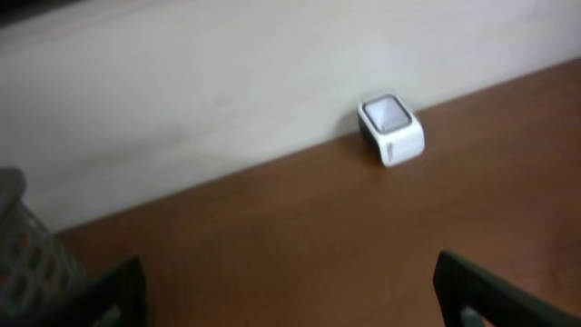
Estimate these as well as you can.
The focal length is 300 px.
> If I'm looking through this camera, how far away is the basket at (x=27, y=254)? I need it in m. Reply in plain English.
The distance from the camera to the basket at (x=27, y=254) is 0.289 m.
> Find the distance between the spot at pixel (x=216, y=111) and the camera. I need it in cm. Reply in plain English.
From the lens, the spot at pixel (x=216, y=111) is about 58.7 cm away.
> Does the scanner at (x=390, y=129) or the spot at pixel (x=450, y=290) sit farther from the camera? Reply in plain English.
For the scanner at (x=390, y=129) versus the spot at pixel (x=450, y=290), the deeper object is the scanner at (x=390, y=129).
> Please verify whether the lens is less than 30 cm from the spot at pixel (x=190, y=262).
Nope
